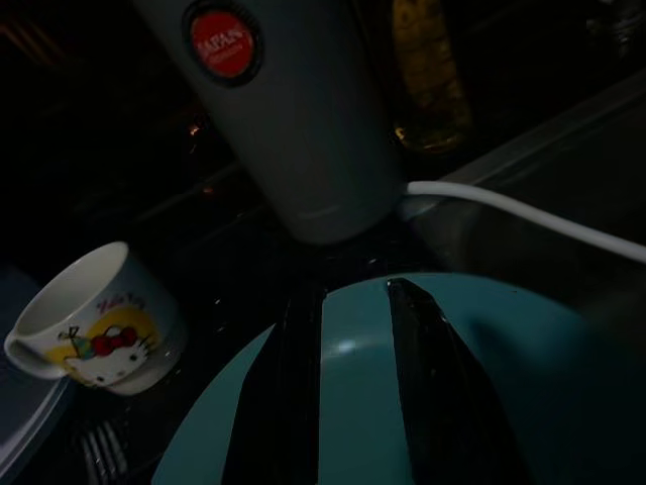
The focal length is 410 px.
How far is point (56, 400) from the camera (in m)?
0.300
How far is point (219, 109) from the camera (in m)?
0.257
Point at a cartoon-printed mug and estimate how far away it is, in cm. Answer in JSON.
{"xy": [104, 327], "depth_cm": 25.4}
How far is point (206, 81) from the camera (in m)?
0.241
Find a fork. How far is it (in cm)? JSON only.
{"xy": [106, 465], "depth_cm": 24.7}
